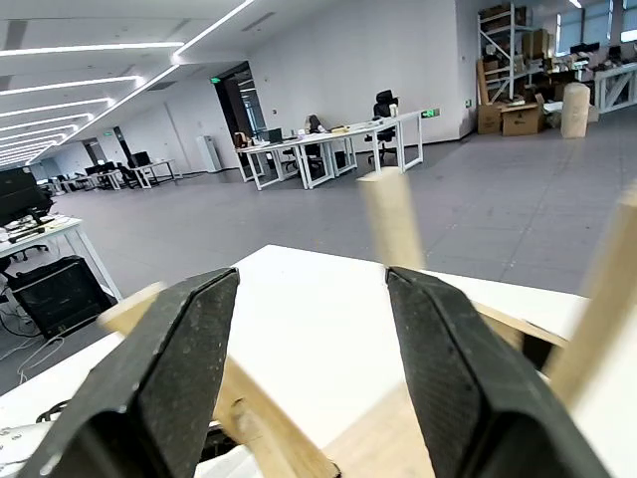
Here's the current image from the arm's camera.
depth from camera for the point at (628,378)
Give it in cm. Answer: 28.1 centimetres.
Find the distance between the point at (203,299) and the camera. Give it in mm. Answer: 74 millimetres.
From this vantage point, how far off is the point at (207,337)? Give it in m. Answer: 0.076 metres.
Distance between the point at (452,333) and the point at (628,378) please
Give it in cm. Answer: 36.1 centimetres.
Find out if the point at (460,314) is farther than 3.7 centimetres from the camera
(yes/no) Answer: Yes.
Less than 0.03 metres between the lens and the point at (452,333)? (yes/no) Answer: No.
